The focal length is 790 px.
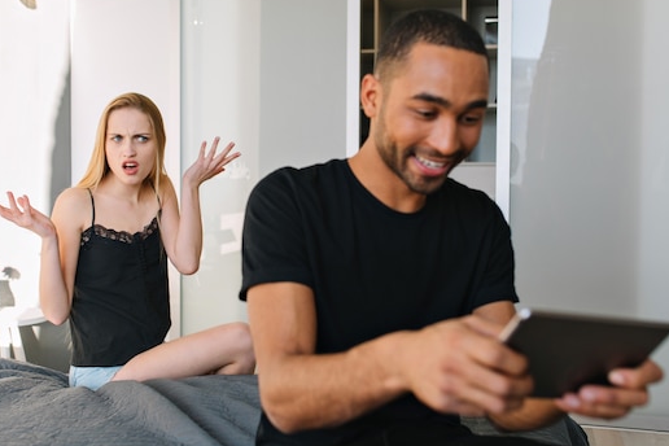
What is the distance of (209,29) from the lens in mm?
3688

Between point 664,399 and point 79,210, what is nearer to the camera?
point 79,210

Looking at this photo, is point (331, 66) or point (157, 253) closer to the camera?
point (157, 253)

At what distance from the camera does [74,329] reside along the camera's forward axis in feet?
7.64

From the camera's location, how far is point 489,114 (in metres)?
4.12

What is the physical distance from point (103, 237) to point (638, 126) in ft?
7.00

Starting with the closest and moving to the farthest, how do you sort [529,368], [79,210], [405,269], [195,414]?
[529,368]
[405,269]
[195,414]
[79,210]

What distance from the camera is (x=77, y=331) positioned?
231cm

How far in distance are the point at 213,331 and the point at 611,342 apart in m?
1.45

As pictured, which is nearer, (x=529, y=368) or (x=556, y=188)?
(x=529, y=368)

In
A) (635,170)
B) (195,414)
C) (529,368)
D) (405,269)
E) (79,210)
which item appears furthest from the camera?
(635,170)

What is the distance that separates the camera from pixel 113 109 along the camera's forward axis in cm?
247

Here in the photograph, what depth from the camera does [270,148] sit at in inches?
142

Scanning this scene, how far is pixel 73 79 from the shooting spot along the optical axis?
3965 millimetres

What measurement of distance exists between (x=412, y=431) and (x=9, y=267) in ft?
9.35

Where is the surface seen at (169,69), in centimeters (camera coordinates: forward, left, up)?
(376, 78, 73)

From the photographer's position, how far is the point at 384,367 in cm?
102

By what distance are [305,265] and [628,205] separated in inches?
91.5

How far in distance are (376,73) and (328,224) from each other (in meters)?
0.27

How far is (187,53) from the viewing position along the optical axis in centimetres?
372

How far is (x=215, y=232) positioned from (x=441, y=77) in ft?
8.54

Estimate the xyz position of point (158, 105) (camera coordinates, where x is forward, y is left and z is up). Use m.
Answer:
(3.77, 0.84, 0.56)

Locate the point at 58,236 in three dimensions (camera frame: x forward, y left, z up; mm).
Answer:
(2282, 792, -39)
